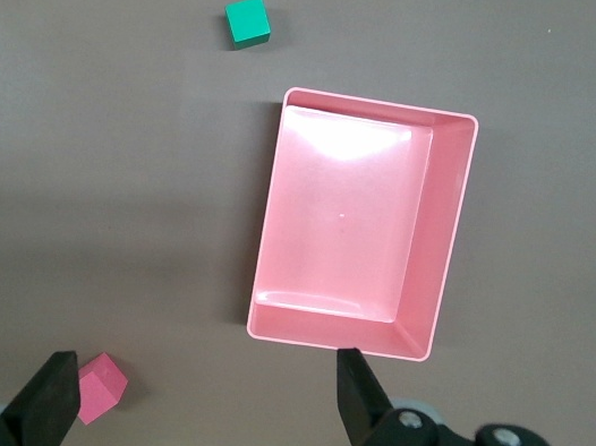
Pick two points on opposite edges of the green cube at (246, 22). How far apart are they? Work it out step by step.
Physical size ≈ 5.1 cm
Endpoints: (229, 27), (267, 18)
Size in pixels = √((267 - 229)² + (27 - 18)²) = 39 px
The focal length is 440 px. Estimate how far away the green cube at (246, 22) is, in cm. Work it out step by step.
Distance from the camera = focal length × physical size / size in pixels = 440 × 5.1 / 39 = 57.5 cm
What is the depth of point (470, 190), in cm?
63.7
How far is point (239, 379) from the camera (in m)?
0.672
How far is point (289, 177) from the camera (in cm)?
63.5
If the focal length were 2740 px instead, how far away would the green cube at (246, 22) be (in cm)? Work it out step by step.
Distance from the camera = focal length × physical size / size in pixels = 2740 × 5.1 / 39 = 358.3 cm
